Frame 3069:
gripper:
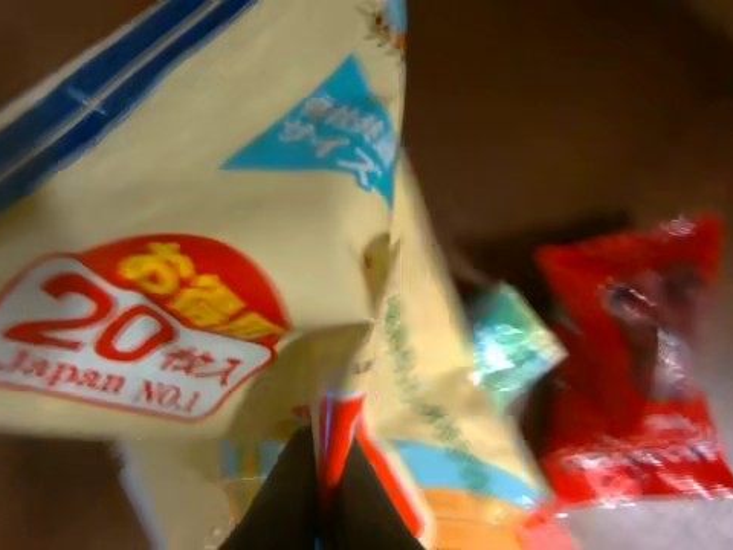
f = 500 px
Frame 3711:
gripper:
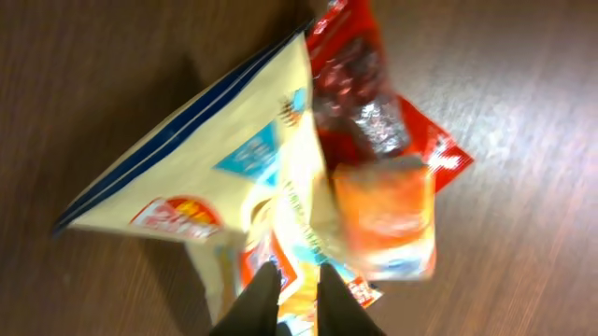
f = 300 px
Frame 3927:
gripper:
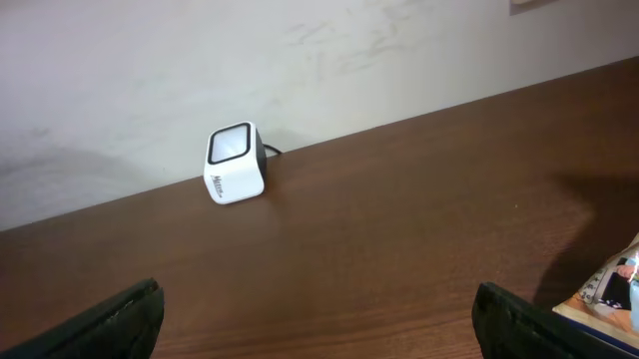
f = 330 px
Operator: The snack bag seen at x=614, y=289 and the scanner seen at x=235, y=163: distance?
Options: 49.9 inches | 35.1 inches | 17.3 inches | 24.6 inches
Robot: 17.3 inches
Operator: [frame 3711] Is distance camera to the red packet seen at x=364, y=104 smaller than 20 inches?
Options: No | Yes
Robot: Yes
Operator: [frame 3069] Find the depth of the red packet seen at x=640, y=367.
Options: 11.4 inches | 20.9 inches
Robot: 11.4 inches
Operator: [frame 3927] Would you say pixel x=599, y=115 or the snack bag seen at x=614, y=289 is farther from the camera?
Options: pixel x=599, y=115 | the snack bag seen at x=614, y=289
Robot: pixel x=599, y=115
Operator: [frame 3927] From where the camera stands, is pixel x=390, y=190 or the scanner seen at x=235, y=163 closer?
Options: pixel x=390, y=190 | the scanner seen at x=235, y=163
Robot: pixel x=390, y=190
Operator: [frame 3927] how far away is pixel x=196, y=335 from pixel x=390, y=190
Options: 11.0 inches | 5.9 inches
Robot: 11.0 inches
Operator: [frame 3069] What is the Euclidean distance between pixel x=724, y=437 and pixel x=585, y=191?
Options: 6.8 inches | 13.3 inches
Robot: 6.8 inches
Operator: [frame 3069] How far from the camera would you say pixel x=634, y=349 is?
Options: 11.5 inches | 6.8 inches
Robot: 11.5 inches
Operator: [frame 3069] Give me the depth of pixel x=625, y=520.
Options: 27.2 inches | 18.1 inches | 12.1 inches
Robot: 12.1 inches
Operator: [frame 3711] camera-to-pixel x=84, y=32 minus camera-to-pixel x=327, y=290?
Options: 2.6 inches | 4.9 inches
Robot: 4.9 inches
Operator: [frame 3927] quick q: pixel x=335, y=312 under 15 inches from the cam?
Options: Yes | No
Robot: Yes
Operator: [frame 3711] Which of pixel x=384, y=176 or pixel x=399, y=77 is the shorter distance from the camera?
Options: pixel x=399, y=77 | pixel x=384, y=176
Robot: pixel x=384, y=176
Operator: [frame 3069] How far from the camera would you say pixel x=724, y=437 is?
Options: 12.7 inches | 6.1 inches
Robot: 12.7 inches
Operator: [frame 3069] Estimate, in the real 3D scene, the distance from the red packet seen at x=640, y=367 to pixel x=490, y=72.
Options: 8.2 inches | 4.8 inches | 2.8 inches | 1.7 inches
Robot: 8.2 inches
